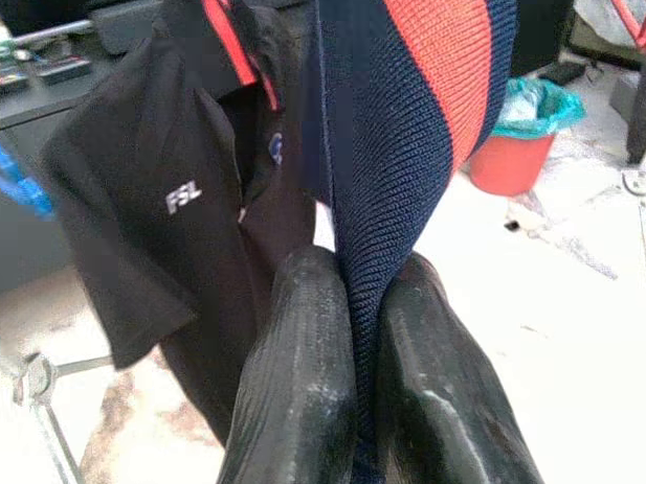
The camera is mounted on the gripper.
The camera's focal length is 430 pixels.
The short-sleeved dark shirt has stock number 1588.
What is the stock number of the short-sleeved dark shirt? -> Stock number 1588
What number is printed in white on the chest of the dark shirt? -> It isn't a number; the white print on the shirt reads "FSL".
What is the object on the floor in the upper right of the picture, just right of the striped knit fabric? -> It is a small bin with a plastic bag lining it.
The navy garment seen at [402, 122] or the spot at pixel [179, 112], farther from camera? Answer in a sentence. -> The spot at pixel [179, 112] is further away.
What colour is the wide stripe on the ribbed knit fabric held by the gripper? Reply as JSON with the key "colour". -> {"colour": "orange-red"}
